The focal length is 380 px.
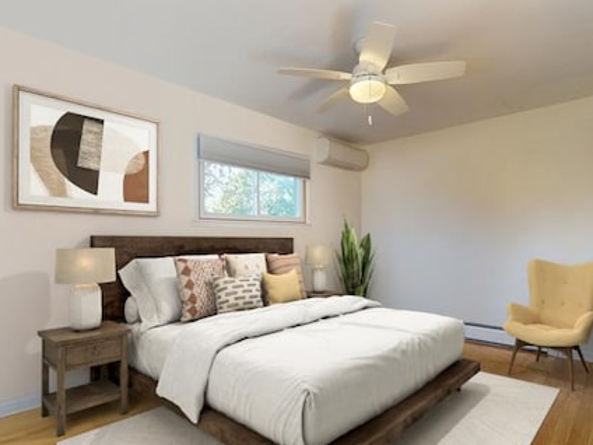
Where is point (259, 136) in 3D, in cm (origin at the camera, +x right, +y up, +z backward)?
(-40, 95, -428)

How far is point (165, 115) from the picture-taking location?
11.5ft

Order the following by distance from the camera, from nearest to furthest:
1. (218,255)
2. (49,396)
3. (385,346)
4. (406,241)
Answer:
(385,346) < (49,396) < (218,255) < (406,241)

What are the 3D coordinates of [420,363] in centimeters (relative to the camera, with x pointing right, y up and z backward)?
(77, -87, -230)

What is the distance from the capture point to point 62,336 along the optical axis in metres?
2.44

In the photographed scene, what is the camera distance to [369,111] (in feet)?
13.6

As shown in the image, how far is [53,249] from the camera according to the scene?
2.84 meters

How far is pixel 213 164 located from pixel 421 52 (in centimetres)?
223

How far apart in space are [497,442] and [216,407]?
1.63 metres

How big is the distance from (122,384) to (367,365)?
68.2 inches

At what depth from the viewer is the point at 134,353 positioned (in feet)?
8.96

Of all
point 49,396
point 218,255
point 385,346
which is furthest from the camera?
point 218,255

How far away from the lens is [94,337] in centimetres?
248

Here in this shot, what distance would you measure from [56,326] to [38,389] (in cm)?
44

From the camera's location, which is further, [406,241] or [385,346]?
[406,241]

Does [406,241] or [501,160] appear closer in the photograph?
[501,160]

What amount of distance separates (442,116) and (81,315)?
12.9 ft

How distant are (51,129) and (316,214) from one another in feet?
9.71

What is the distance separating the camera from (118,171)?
3185 millimetres

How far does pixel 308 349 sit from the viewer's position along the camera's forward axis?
81.8 inches

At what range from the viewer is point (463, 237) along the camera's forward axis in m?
4.50

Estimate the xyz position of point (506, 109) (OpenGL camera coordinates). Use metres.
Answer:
(2.26, 1.20, -4.01)

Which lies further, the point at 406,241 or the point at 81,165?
the point at 406,241
